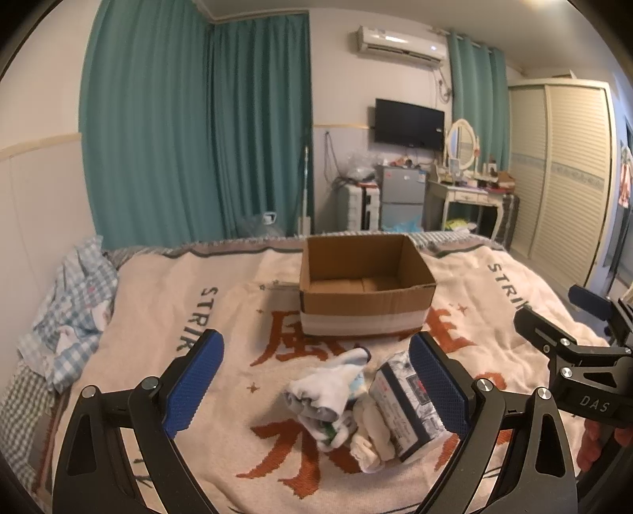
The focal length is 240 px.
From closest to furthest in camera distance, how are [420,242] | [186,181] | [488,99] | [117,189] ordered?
[420,242] < [117,189] < [186,181] < [488,99]

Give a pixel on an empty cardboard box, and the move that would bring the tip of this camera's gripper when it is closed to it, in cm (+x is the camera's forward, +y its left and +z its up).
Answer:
[366,305], offset (22.4, -7.8, -2.4)

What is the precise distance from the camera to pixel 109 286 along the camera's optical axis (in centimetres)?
39.0

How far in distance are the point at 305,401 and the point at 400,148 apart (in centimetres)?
232.3

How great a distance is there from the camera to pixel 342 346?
397 mm

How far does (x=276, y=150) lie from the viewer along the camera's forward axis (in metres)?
2.04

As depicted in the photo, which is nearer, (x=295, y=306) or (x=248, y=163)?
(x=295, y=306)

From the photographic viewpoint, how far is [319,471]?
0.21m

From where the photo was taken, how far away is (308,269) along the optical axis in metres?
0.50

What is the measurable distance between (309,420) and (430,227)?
2.31 m

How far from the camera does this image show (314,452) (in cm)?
23.9

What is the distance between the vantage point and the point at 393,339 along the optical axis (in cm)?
39.7

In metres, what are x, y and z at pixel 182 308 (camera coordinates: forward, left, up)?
(0.472, 0.286, -0.094)

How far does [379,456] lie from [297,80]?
2.48 m

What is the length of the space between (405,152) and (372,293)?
7.094 feet

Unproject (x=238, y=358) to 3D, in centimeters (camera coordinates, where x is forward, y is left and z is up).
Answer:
(37.5, 12.6, -15.5)

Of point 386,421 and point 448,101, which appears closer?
point 386,421

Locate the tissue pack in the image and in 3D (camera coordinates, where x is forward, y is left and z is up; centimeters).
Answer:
[408,407], at (20.1, -9.4, -14.2)

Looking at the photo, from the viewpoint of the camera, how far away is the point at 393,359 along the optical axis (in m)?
0.25
